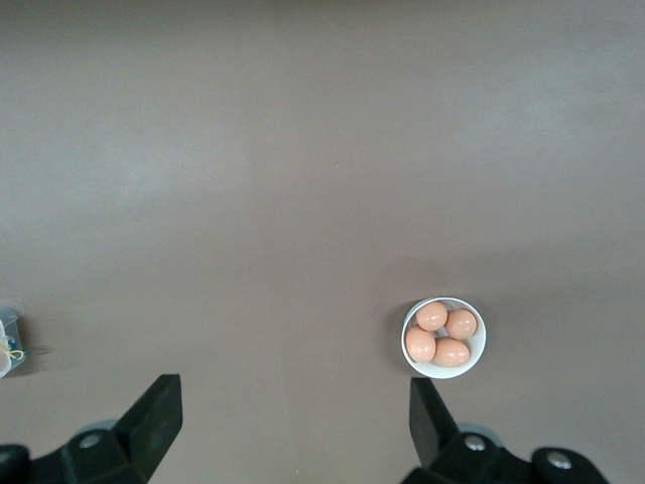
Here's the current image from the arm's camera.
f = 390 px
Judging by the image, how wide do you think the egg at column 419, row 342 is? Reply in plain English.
4.0 cm or so.
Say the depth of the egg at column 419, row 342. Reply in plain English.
Estimated at 54.5 cm.
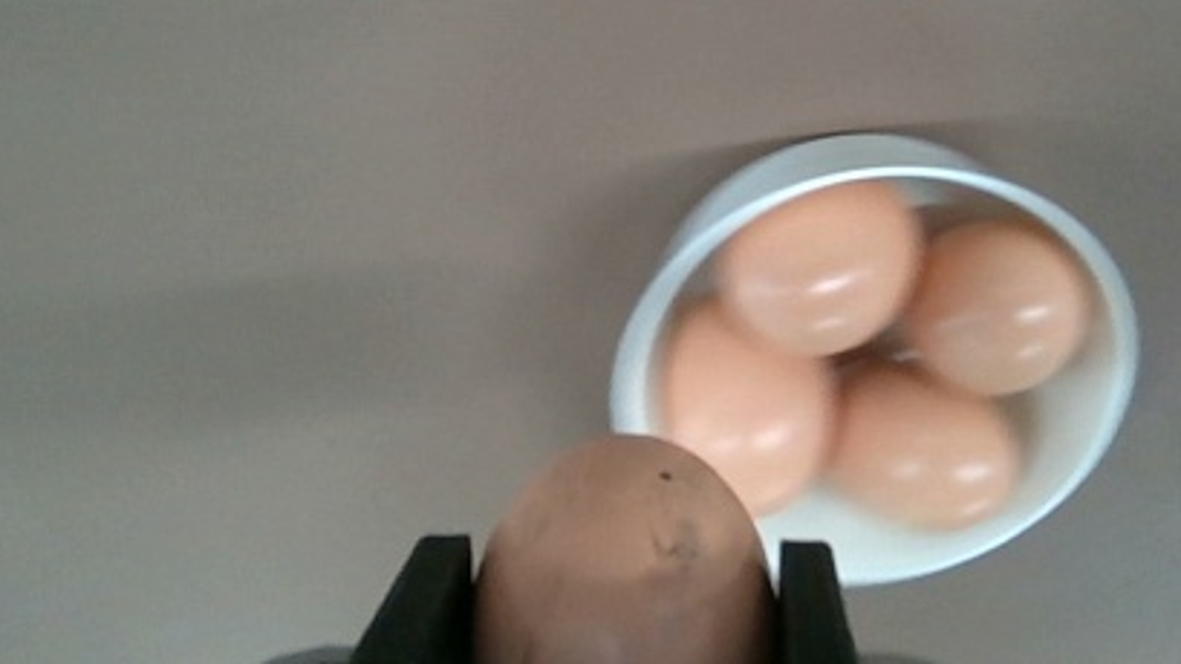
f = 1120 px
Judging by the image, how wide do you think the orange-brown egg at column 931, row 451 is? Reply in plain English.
4.5 cm or so.
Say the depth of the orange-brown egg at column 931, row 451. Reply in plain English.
Estimated at 27.0 cm.
